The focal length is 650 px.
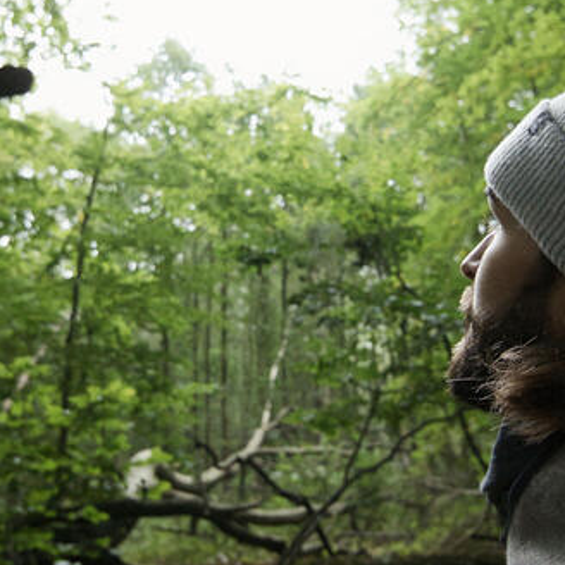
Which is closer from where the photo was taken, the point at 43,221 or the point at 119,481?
the point at 119,481

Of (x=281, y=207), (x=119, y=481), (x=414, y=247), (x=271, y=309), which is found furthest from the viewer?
(x=271, y=309)

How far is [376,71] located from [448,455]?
199 inches

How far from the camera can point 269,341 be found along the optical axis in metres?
15.5

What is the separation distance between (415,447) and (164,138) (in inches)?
144

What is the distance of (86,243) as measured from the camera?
5.57 metres

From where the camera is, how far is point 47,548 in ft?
12.7

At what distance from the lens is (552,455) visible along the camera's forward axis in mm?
967

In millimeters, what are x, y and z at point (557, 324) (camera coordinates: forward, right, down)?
(1074, 482, 74)

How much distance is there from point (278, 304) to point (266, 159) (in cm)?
1092

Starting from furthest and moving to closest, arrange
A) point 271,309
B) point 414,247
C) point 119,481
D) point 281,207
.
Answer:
point 271,309 > point 281,207 > point 414,247 > point 119,481

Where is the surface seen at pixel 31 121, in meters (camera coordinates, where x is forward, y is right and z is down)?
(5.78, -1.94, -1.35)

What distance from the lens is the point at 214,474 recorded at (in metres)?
8.00

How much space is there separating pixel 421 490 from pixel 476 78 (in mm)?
5572

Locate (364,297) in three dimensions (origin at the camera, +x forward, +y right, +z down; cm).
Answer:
(492, 65, 10)

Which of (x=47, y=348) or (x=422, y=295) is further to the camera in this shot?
(x=47, y=348)

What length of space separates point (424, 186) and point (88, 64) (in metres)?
3.11

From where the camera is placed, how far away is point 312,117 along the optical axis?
20.8 ft

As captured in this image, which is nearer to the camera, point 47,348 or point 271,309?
point 47,348

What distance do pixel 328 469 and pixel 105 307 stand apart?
4.10m

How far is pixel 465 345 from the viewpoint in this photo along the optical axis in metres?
1.19

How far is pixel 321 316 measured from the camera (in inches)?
212

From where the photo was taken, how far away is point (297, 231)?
674 cm
